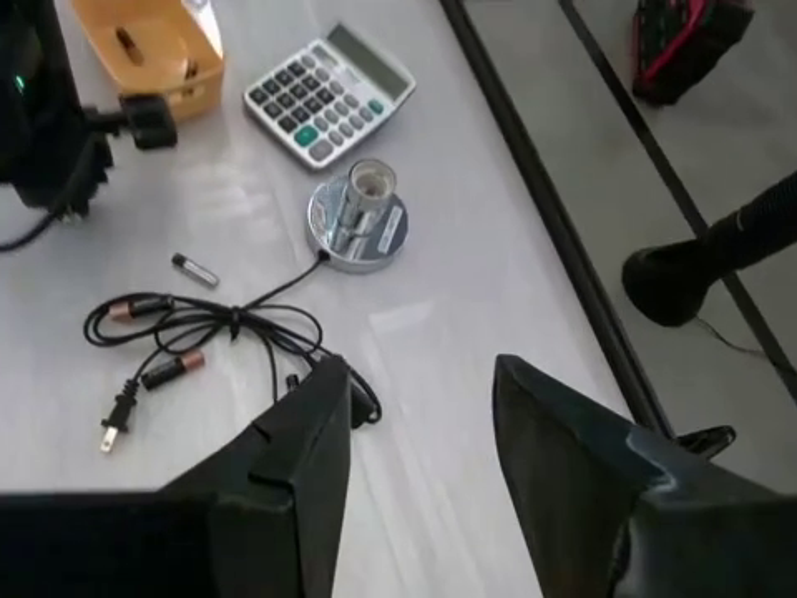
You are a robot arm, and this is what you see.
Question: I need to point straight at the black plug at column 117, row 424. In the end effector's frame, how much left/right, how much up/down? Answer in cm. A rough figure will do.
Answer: Left: 20 cm / down: 17 cm

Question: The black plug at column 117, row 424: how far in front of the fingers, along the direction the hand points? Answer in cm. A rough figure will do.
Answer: 24 cm

